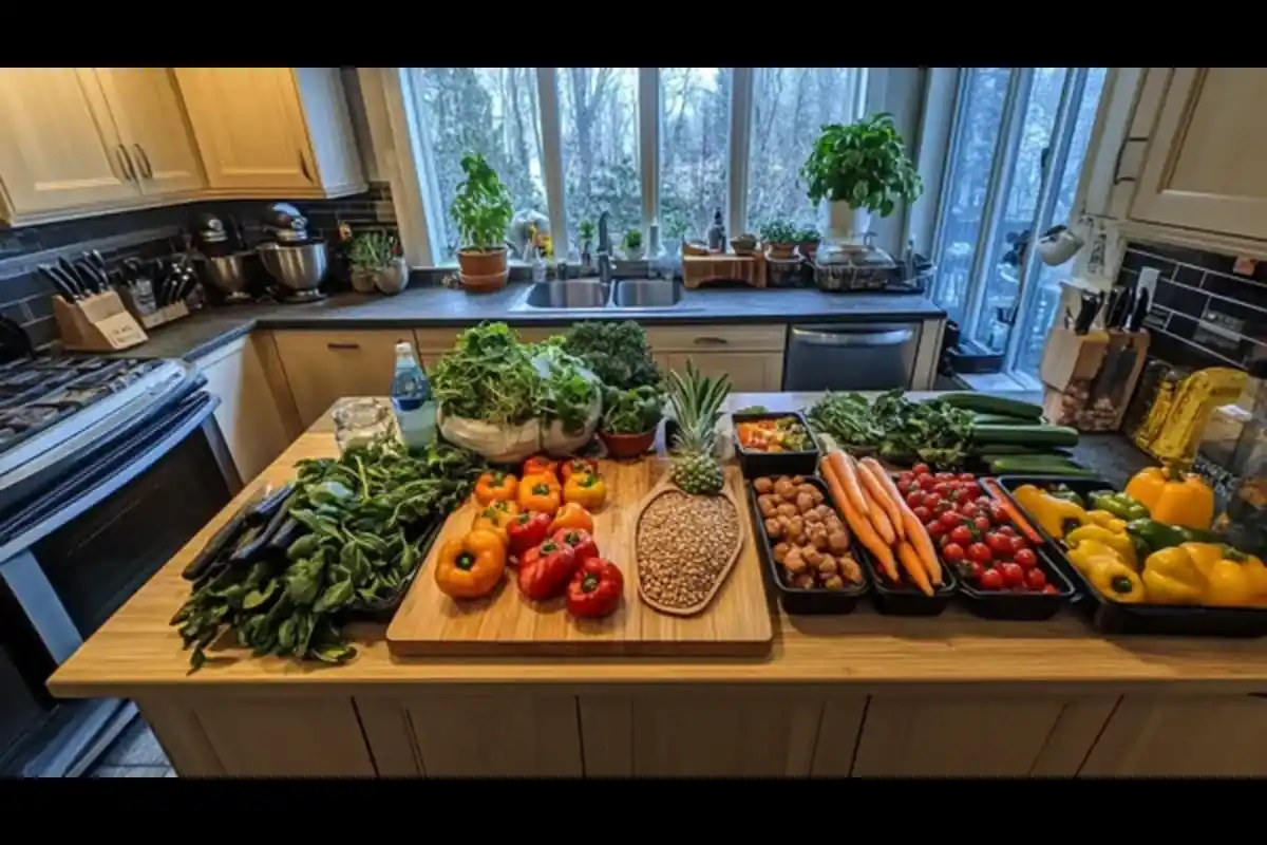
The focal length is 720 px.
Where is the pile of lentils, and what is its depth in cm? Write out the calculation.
Location: (684, 546)
Edges: (659, 603), (708, 495)
Size in the image = √((708 - 659)² + (603 - 495)²) = 119 px
Real size ≈ 16.4 cm
Depth = focal length · real size / size in the image = 720 · 16.4 / 119 = 99.2 cm
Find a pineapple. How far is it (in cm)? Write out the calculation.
Location: (697, 430)
Edges: (693, 363), (698, 494)
Size in the image = √((698 - 693)² + (494 - 363)²) = 131 px
Real size ≈ 22.0 cm
Depth = focal length · real size / size in the image = 720 · 22.0 / 131 = 120.9 cm
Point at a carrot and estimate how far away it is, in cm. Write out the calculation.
Location: (857, 522)
Edges: (818, 464), (897, 580)
Size in the image = √((897 - 818)² + (580 - 464)²) = 140 px
Real size ≈ 18.9 cm
Depth = focal length · real size / size in the image = 720 · 18.9 / 140 = 97.2 cm
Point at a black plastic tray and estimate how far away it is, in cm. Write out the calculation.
Location: (794, 593)
Edges: (749, 482), (837, 614)
Size in the image = √((837 - 749)² + (614 - 482)²) = 159 px
Real size ≈ 20.1 cm
Depth = focal length · real size / size in the image = 720 · 20.1 / 159 = 91.0 cm
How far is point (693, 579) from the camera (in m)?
0.953
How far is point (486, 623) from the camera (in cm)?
90.2
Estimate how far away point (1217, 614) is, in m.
0.863
